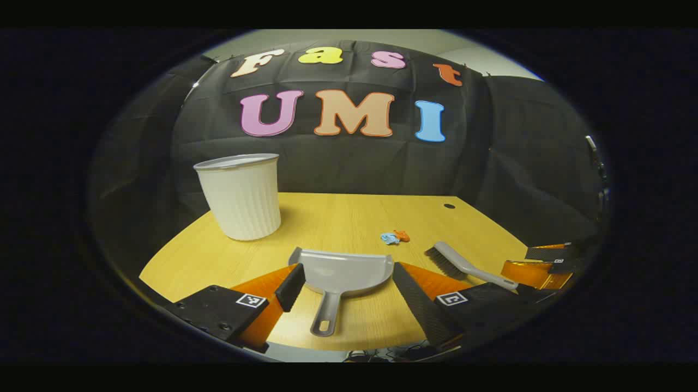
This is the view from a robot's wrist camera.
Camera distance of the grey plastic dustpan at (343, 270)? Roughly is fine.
309 mm

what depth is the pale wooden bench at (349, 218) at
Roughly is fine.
546 mm

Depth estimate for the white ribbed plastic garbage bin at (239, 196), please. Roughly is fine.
311 mm

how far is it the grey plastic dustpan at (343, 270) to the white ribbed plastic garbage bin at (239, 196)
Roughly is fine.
269 mm

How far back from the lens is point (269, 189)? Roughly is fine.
364 mm

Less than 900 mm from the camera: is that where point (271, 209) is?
Yes

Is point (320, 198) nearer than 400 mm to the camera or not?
No

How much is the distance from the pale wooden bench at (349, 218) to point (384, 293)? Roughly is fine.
322 mm

